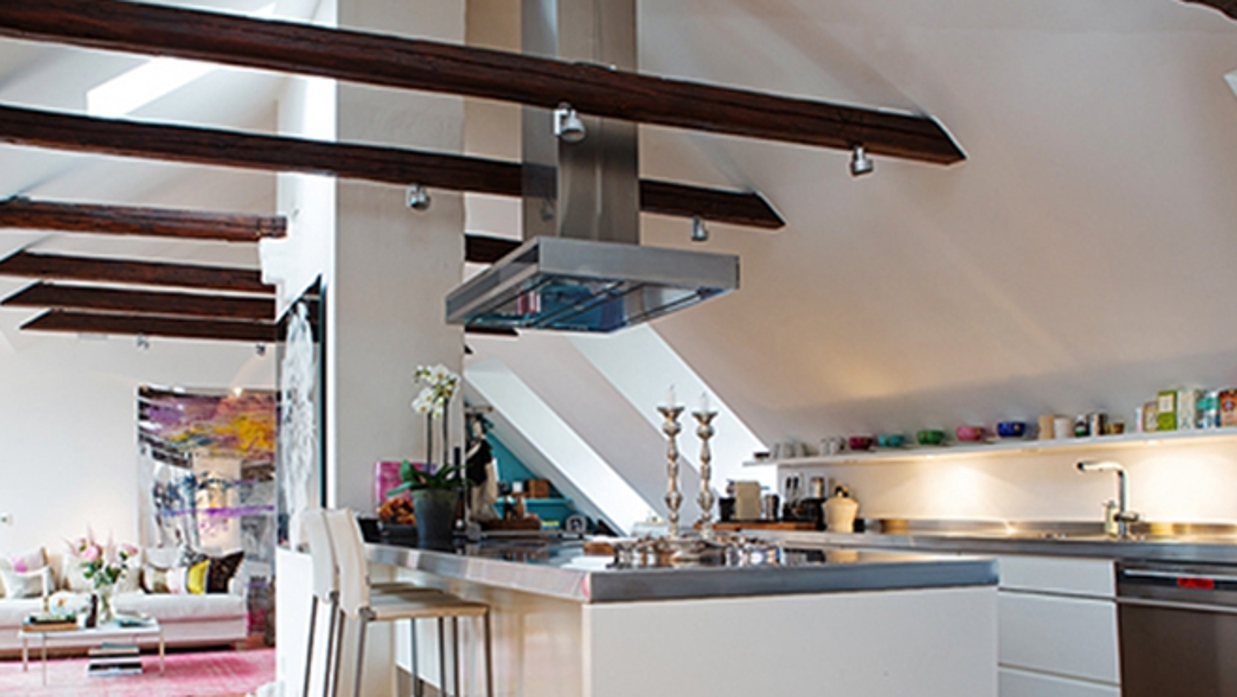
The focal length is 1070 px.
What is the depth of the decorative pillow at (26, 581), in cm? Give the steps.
Edge pixels: (2, 583), (52, 583)
Real span ≈ 40.5 cm
Span in pixels = 52 - 2 = 50 px
Distance = focal length · real span / span in pixels = 1070 · 40.5 / 50 = 866.7 cm
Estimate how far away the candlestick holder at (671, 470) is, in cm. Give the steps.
Edge pixels: (670, 402), (670, 540)
Real span ≈ 34.1 cm
Span in pixels = 540 - 402 = 138 px
Distance = focal length · real span / span in pixels = 1070 · 34.1 / 138 = 264.4 cm
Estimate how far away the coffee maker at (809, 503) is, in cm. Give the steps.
Edge pixels: (813, 476), (812, 529)
Real span ≈ 33.1 cm
Span in pixels = √((813 - 812)² + (529 - 476)²) = 53 px
Distance = focal length · real span / span in pixels = 1070 · 33.1 / 53 = 668.2 cm
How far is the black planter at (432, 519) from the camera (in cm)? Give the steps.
Edge pixels: (435, 488), (436, 550)
Real span ≈ 22.9 cm
Span in pixels = √((436 - 435)² + (550 - 488)²) = 62 px
Distance = focal length · real span / span in pixels = 1070 · 22.9 / 62 = 395.2 cm
